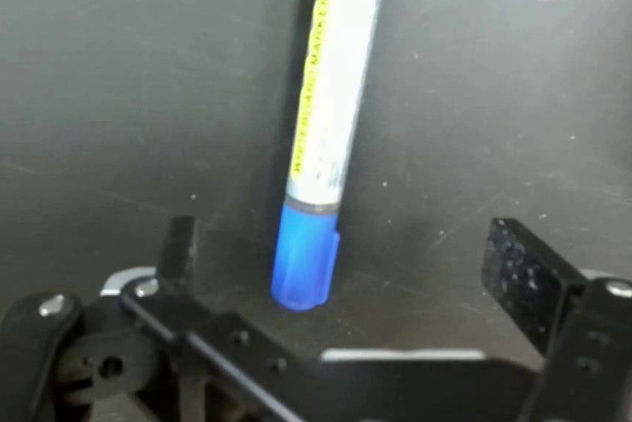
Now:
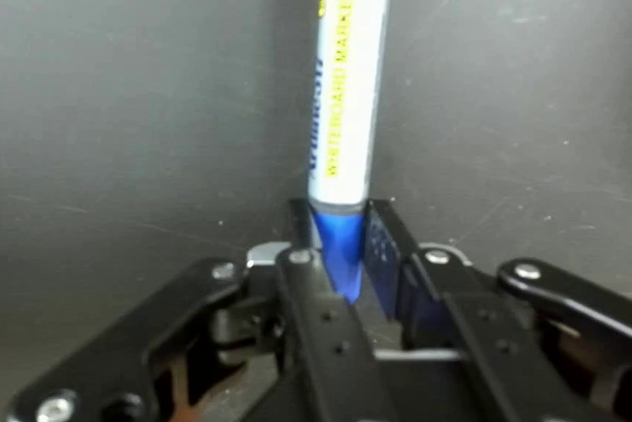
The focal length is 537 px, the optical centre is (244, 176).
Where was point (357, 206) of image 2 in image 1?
moved
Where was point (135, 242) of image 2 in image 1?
[94, 212]
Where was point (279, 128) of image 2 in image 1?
[267, 95]
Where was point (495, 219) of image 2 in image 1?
[489, 213]
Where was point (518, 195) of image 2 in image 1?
[515, 190]
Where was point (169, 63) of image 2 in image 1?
[148, 8]
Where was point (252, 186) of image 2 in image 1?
[232, 158]
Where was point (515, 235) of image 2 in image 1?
hidden
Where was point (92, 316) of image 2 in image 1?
[39, 291]
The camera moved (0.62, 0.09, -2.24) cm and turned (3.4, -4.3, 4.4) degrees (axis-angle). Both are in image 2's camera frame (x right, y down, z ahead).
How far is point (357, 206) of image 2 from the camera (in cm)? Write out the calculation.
Match in image 1: it moved, so can't triangulate
Estimated depth ≈ 15.9 cm
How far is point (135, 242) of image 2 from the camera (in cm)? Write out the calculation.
Match in image 1: (94, 212)
Lens distortion: small
Corrected for the turn = (94, 212) rotated by (-3.4, 4.3, -4.4) degrees = (140, 253)
Parallax in y = 253 - 242 = 11 px
Pixels from centre = 253 - 176 = 77 px
Depth = (focal length · move down - pixels from centre · move ahead) / parallax = (537 · 0.09 - 77 · (-2.24)) / 11 = (48.33 - (-172.48)) / 11 = 220.81 / 11 = 20.1 cm
